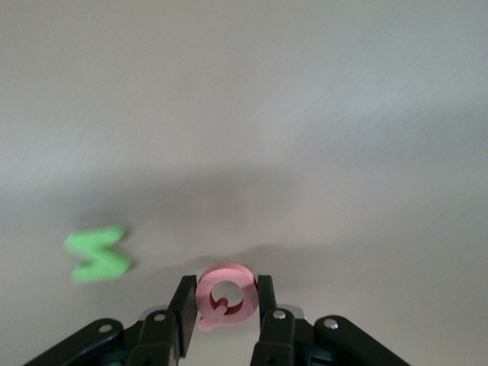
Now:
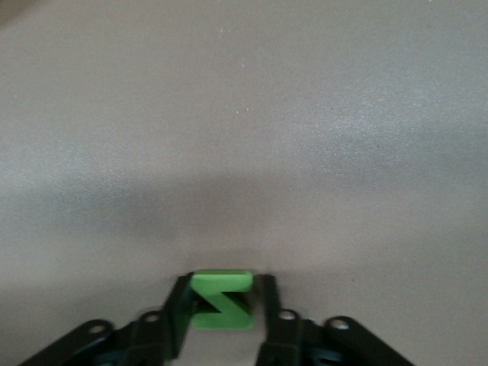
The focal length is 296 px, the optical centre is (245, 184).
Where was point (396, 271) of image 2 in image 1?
[259, 221]
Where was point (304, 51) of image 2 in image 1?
[164, 31]
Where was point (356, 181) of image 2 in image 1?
[217, 145]
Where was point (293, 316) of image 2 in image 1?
on the gripper
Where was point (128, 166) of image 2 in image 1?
[19, 141]
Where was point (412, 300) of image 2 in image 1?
[274, 245]
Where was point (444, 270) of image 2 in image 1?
[300, 218]
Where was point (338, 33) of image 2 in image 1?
[193, 14]
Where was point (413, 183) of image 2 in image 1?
[267, 143]
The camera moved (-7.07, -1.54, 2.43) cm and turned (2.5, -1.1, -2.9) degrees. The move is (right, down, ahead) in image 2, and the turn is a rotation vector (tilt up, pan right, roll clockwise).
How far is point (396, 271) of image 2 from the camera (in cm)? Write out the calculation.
Same point in image 1: (259, 221)
Lens distortion: small
With the camera's turn undone = (259, 221) rotated by (-2.5, 1.1, 2.9) degrees = (263, 235)
Shift in x = 263 - 396 = -133 px
Pixels from centre = 263 - 245 = 18 px
Depth = (focal length * move right - pixels from centre * move ahead) / shift = (296 * (-7.07) - 18 * 2.43) / (-133) = (-2092.72 - 43.74) / (-133) = -2136.46 / (-133) = 16.1 cm
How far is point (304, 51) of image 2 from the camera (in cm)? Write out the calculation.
Same point in image 1: (164, 31)
Lens distortion: small
With the camera's turn undone = (164, 31) rotated by (-2.5, 1.1, 2.9) degrees = (179, 44)
Shift in x = 179 - 304 = -125 px
Pixels from centre = 179 - 245 = -66 px
Depth = (focal length * move right - pixels from centre * move ahead) / shift = (296 * (-7.07) - (-66) * 2.43) / (-125) = (-2092.72 - (-160.38)) / (-125) = -1932.34 / (-125) = 15.5 cm
